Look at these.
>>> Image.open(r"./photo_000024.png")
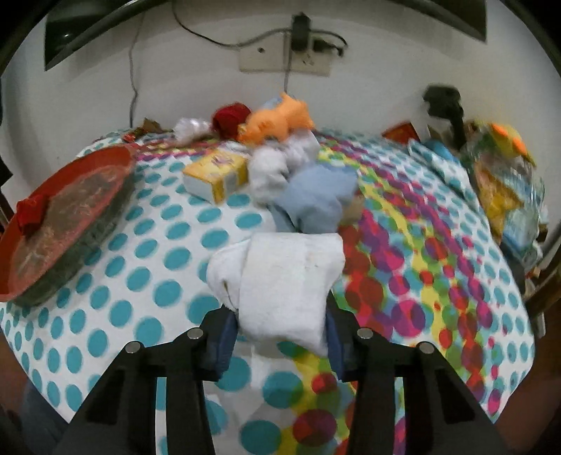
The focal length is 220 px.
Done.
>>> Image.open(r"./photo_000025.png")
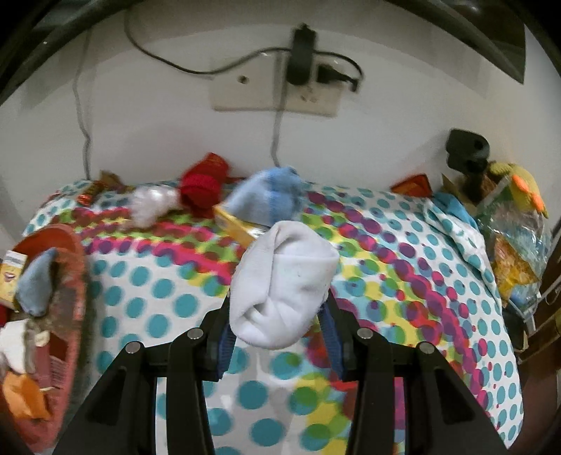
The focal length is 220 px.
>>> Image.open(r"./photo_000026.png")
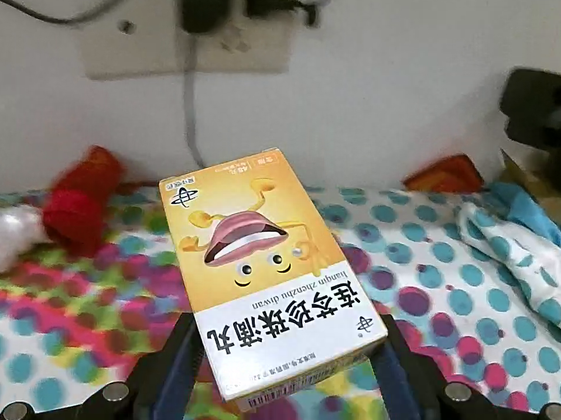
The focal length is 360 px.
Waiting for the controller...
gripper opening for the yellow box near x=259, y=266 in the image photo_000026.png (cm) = 4.9
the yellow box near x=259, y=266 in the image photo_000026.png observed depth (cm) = 10.7
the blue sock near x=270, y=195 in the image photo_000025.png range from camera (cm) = 18.7
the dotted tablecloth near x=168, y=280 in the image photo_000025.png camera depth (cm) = 19.8
